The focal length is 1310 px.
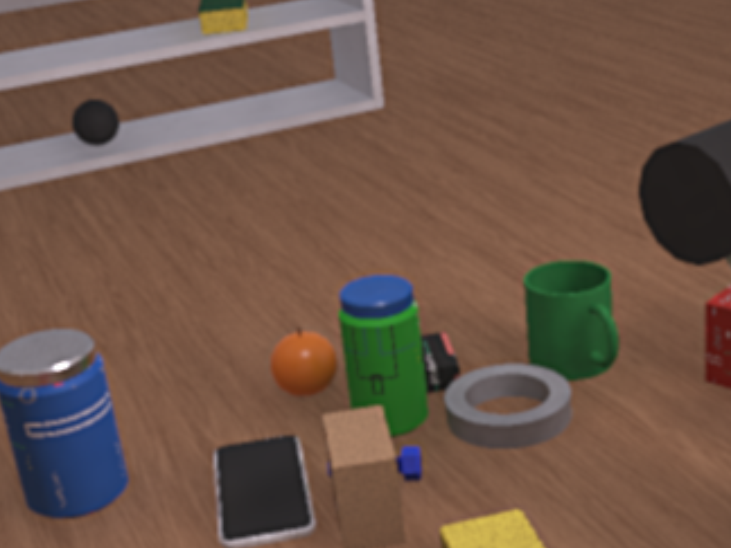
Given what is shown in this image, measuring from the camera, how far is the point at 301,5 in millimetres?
2152

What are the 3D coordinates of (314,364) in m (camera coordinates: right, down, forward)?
(-0.046, 0.084, 1.214)

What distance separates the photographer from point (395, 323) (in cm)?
110.9

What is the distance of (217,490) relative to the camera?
1.092 metres

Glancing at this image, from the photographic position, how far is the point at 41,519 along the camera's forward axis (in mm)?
1096

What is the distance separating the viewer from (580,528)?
99.4 centimetres

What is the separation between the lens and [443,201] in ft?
5.565

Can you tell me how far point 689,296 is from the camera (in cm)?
135.4

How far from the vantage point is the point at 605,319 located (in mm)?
1165

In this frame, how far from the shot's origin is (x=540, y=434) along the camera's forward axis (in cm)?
111.4
